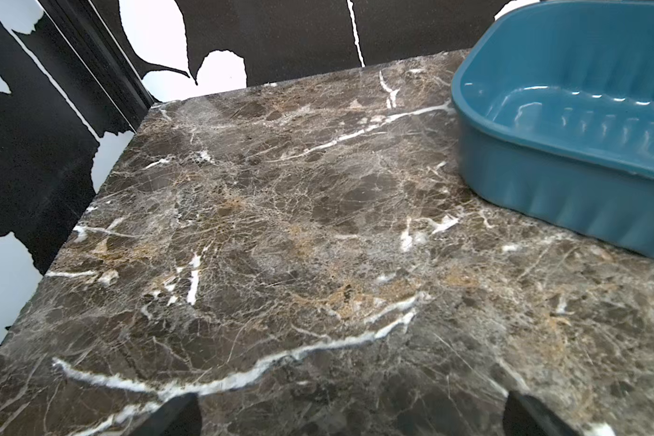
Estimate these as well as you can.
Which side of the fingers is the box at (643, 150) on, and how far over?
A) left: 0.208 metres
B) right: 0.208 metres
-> B
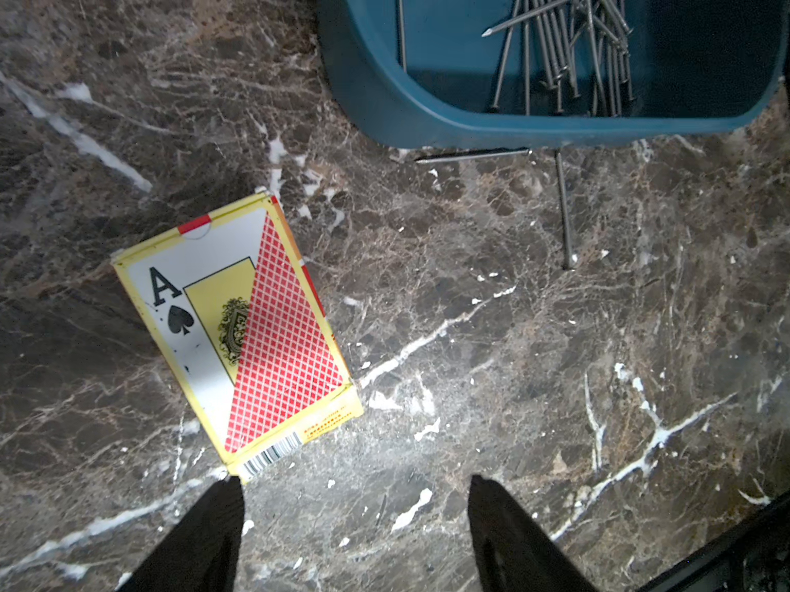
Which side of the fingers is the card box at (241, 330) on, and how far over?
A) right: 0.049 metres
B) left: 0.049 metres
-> B
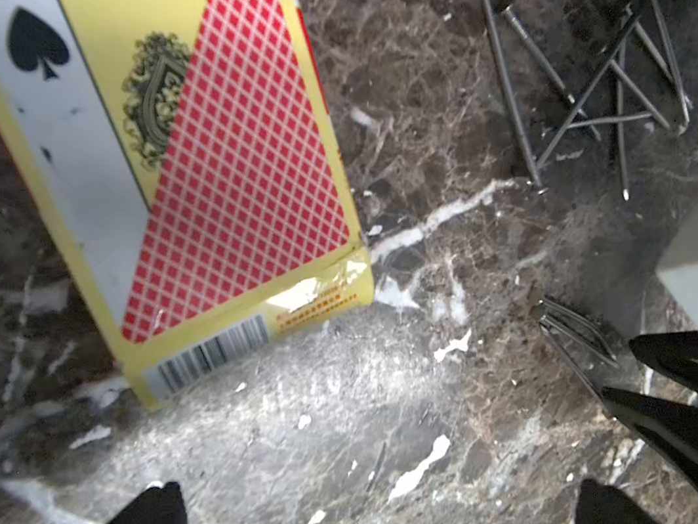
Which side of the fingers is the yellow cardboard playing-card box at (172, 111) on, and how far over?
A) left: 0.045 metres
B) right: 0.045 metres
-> A
